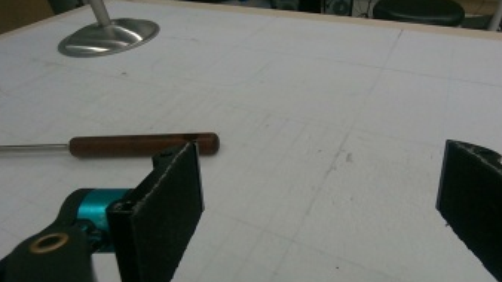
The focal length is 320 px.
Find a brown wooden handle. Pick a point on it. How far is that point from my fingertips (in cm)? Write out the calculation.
Where the fingertips would meet: at (312, 166), depth ≈ 11.2 cm
Brown wooden handle: at (134, 144), depth ≈ 26.6 cm
Forward = object depth − fingertip depth = 26.6 − 11.2 = 15.4 cm
Right of the fingertips ≈ -13.5 cm
Down from the fingertips ≈ -0.9 cm
Distance = √(forward² + right² + down²) = √(15.4² + (-13.5)² + (-0.9)²) = 20.5 cm
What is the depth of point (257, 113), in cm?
31.5
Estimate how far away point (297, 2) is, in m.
1.668
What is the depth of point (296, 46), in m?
0.432
